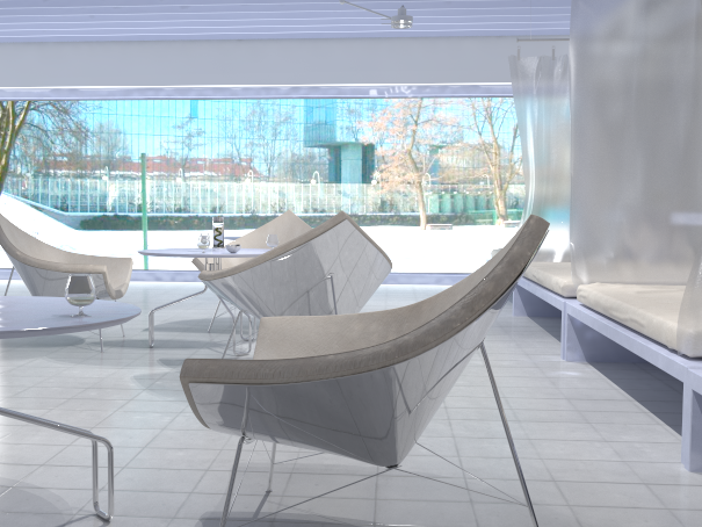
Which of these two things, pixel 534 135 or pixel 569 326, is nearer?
pixel 569 326

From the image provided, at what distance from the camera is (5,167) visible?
40.3ft

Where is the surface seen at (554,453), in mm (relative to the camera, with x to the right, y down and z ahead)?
(641, 601, 3295)

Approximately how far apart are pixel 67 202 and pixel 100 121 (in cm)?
106

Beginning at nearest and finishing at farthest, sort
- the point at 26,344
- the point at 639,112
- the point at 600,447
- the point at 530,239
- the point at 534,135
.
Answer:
1. the point at 530,239
2. the point at 600,447
3. the point at 639,112
4. the point at 26,344
5. the point at 534,135

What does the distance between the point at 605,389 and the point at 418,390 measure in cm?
259

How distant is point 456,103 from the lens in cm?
1203

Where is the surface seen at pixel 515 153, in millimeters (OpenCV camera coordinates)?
(1888, -1260, 12038)

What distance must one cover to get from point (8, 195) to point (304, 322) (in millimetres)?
10342

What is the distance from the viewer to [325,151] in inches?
477

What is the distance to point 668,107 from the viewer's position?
5.28m

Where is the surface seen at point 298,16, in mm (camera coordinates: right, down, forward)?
(-469, -2197, 9214)

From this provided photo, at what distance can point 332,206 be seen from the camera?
12.2 metres

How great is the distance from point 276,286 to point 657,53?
7.50 feet

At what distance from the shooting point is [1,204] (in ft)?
40.4

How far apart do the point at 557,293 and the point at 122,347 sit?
2450mm

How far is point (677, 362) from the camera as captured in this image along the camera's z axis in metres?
3.27

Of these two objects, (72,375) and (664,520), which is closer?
(664,520)

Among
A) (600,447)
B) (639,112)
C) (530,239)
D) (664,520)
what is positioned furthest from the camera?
(639,112)

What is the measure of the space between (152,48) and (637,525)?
872 centimetres

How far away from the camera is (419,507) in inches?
105

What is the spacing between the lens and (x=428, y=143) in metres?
12.1

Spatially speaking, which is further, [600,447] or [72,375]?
[72,375]
